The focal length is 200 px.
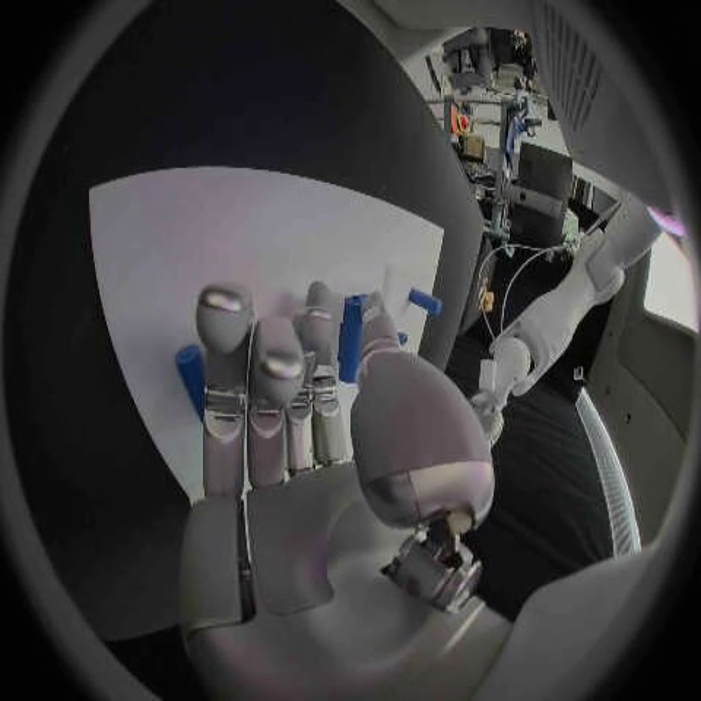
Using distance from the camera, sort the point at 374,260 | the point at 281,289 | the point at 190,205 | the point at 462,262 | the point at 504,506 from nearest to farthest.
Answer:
the point at 190,205 → the point at 281,289 → the point at 374,260 → the point at 462,262 → the point at 504,506

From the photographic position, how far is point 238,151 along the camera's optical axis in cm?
7.5

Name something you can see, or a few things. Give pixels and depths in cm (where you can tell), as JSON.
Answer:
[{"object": "board", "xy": [161, 263]}, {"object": "cylinder", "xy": [351, 335], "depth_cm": 15.2}]

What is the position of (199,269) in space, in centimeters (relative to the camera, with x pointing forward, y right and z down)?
(8.3, -7.6, -3.4)

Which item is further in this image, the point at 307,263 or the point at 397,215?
the point at 397,215

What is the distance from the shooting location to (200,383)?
0.090 meters

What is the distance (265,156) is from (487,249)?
1.527 meters

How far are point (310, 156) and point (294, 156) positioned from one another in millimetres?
12

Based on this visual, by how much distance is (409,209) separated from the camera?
0.197 m

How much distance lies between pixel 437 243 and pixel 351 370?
22.8cm

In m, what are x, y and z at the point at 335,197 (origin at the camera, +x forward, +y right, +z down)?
(0.127, -0.007, -0.088)

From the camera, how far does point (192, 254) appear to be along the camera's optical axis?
78mm

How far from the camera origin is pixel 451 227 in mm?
301

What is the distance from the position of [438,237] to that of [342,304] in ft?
0.684

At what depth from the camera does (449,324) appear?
49.7cm

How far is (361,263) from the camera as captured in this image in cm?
16.8

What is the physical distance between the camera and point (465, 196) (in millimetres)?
309

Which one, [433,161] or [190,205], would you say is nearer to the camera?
[190,205]
